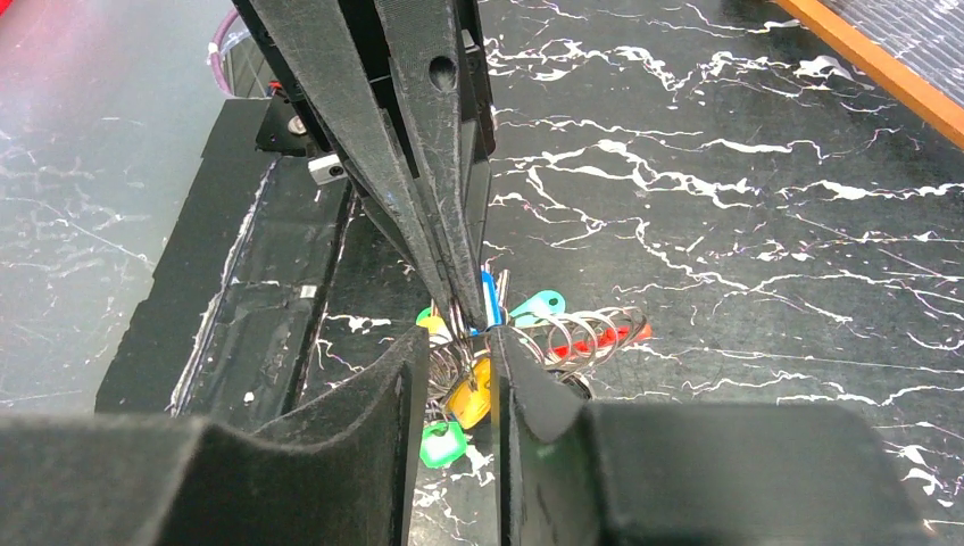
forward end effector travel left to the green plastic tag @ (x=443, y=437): 0.025 metres
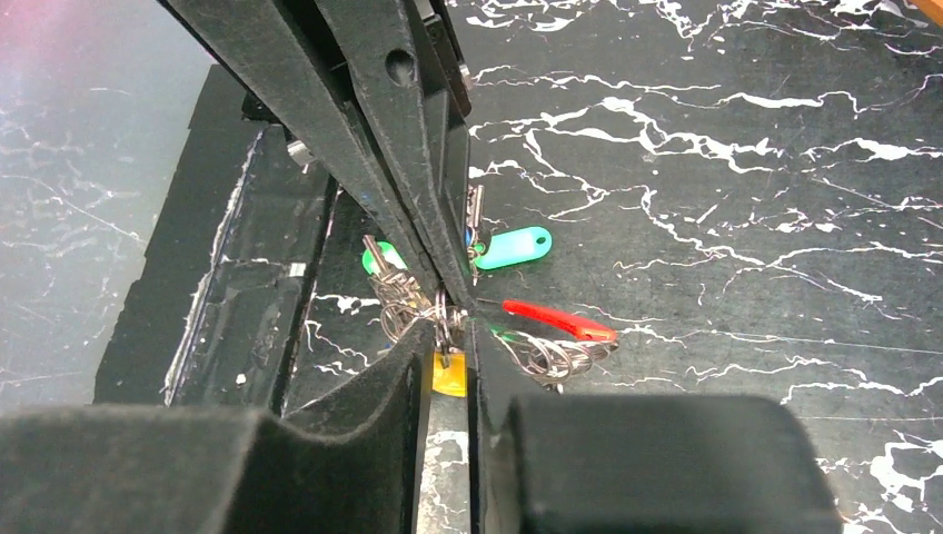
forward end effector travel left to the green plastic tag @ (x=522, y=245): 0.114 metres
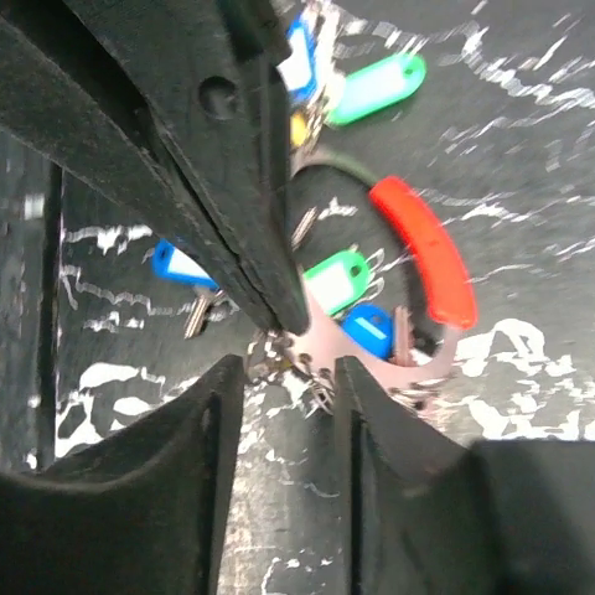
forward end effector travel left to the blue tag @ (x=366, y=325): 0.055 metres
